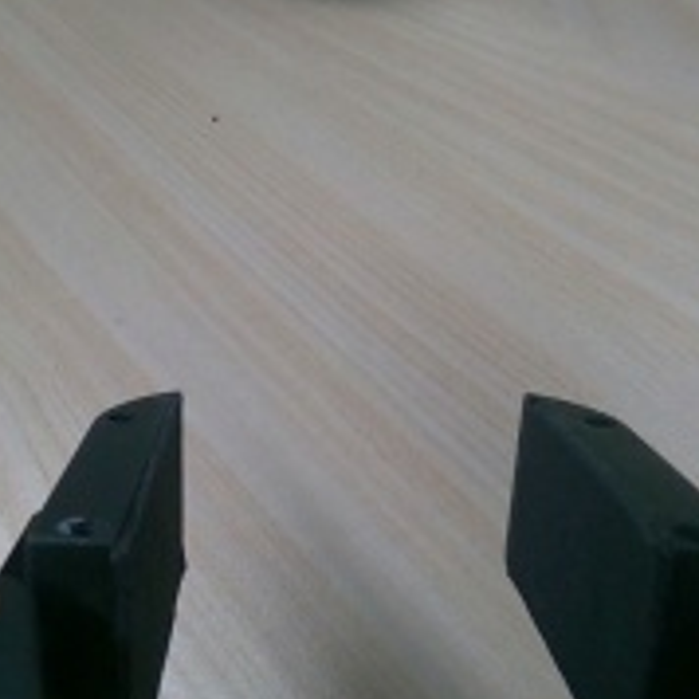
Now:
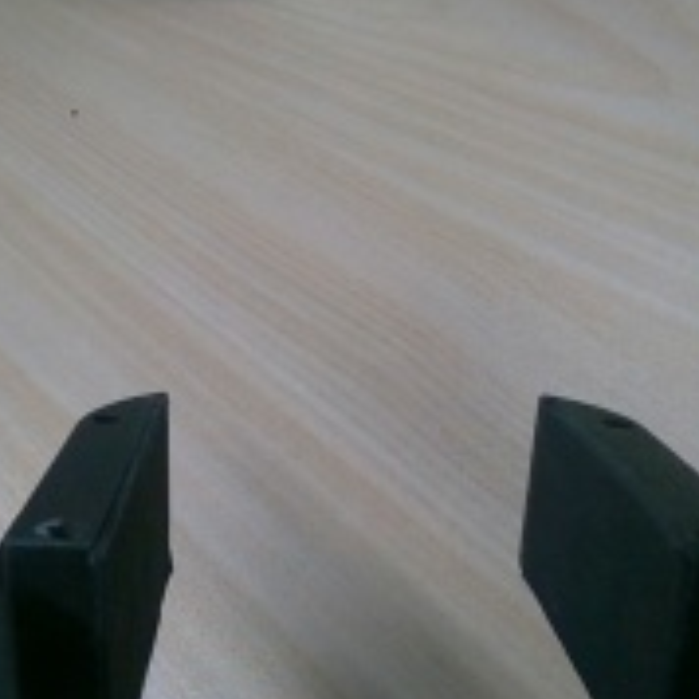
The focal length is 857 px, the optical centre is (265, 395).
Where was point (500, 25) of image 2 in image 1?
[674, 71]
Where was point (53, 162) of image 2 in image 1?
[192, 170]
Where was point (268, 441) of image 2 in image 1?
[415, 493]
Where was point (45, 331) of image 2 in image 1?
[181, 349]
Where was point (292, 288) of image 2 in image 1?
[444, 332]
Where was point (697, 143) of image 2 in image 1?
out of view
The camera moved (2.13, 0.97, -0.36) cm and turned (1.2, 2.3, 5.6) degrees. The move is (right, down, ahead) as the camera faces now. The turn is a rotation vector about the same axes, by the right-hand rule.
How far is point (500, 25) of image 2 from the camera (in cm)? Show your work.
Match in image 1: (674, 71)
Lens distortion: small
Without the rotation = (674, 71) rotated by (-1.2, -2.3, -5.6) degrees = (598, 61)
Parallax in x = 598 - 500 = 98 px
Pixels from centre = 598 - 265 = 333 px
Depth = (focal length × move right - pixels from centre × move ahead) / parallax = (857 × 2.13 - 333 × (-0.36)) / 98 = (1825.41 - (-119.88)) / 98 = 1945.29 / 98 = 19.8 cm
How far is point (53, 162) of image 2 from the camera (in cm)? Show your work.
Match in image 1: (192, 170)
Lens distortion: small
Without the rotation = (192, 170) rotated by (-1.2, -2.3, -5.6) degrees = (137, 198)
Parallax in x = 137 - 53 = 84 px
Pixels from centre = 137 - 265 = -128 px
Depth = (focal length × move right - pixels from centre × move ahead) / parallax = (857 × 2.13 - (-128) × (-0.36)) / 84 = (1825.41 - 46.08) / 84 = 1779.33 / 84 = 21.2 cm
